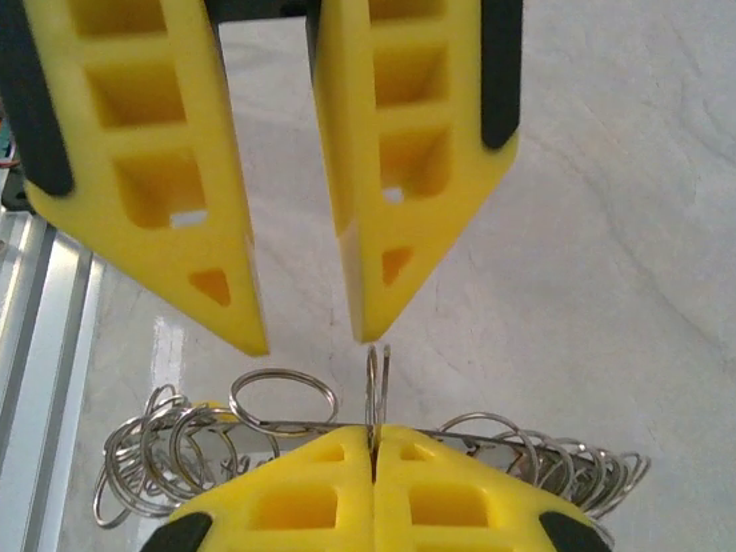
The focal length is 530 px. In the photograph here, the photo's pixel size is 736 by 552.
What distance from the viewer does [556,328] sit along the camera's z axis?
334mm

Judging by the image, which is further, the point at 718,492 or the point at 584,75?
the point at 584,75

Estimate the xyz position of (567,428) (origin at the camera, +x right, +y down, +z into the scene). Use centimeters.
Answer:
(11.6, 8.9, 30.7)

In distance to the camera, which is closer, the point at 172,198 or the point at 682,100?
the point at 172,198

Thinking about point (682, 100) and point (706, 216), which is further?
point (682, 100)

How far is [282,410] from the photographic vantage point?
0.31 metres

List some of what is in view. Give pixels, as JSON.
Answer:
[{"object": "keyring", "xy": [376, 386]}]

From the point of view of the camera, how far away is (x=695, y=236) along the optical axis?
1.200ft

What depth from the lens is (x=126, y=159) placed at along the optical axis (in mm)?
67

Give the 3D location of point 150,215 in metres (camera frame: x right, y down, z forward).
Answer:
(-0.032, -0.009, 0.075)

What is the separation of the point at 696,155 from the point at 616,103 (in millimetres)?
73

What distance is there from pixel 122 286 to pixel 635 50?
0.46 m

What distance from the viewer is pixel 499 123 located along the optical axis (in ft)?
0.24

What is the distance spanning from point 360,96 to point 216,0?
0.06 m

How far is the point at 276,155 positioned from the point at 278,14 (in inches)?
11.29

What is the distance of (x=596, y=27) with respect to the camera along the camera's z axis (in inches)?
18.29

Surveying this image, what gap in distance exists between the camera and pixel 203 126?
6.7 centimetres

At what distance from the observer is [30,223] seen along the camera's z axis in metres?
0.37
